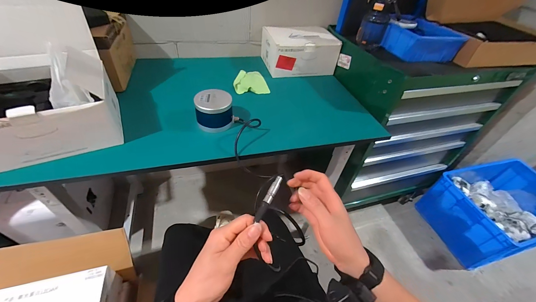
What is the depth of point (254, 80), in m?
0.839
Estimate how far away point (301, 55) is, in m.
0.876
